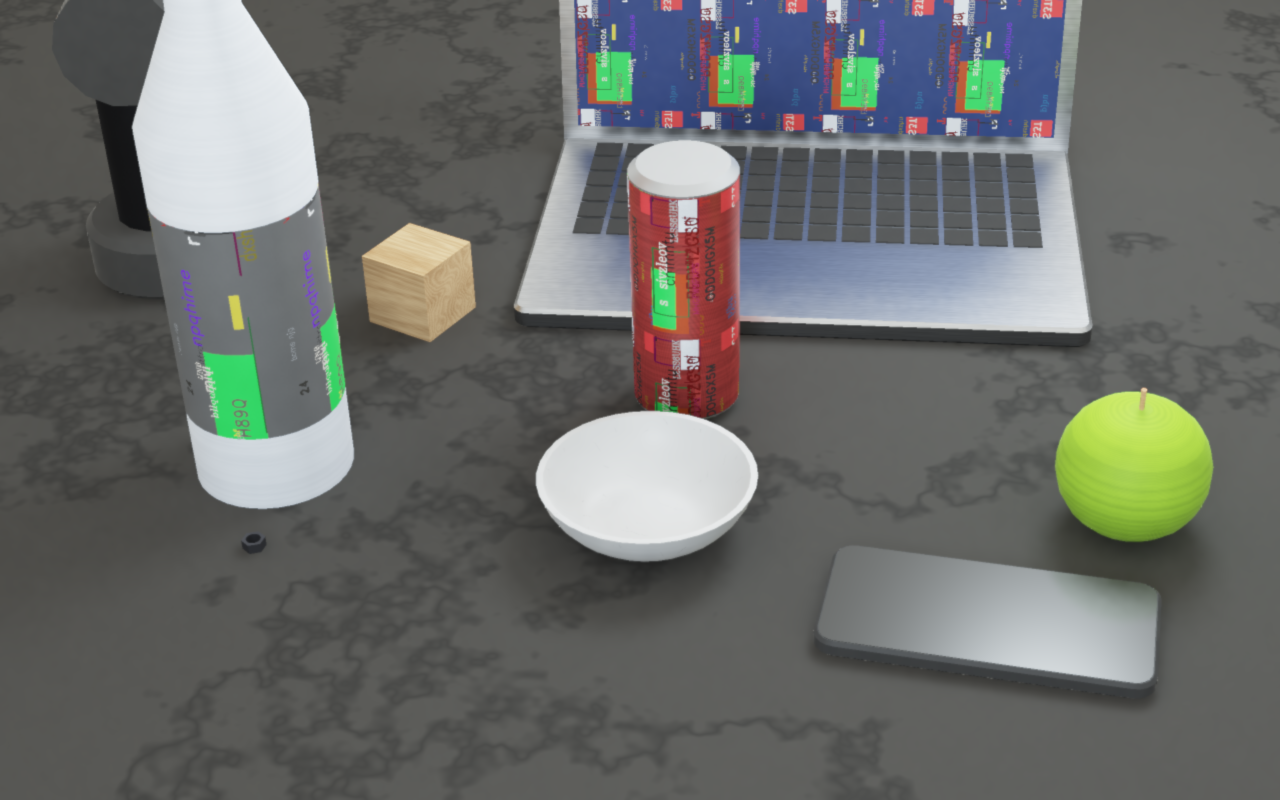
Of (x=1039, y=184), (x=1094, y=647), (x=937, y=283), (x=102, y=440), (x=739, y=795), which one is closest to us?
(x=739, y=795)

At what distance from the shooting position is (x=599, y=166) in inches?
46.93

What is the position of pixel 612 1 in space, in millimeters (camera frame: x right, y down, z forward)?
(-16, -237, 1181)

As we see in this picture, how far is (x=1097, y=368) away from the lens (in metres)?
1.022

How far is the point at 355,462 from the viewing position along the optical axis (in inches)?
38.23

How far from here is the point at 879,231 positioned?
111.9cm

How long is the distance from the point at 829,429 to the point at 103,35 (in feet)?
1.383

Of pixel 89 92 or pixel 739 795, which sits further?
pixel 89 92

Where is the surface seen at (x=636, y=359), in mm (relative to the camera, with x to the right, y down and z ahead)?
(-2, -20, 986)

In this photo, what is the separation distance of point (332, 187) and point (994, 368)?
16.81 inches

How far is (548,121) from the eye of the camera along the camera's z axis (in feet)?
4.175

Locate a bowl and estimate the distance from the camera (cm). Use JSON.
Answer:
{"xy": [647, 484], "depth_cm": 94.3}

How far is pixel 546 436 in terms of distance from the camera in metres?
0.985

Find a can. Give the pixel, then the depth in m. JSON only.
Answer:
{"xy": [685, 277], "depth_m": 0.939}

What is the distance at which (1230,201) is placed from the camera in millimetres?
1163

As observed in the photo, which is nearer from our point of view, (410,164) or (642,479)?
(642,479)

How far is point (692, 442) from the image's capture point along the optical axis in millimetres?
943

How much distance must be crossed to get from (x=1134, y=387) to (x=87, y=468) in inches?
20.62

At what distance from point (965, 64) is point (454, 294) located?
343mm
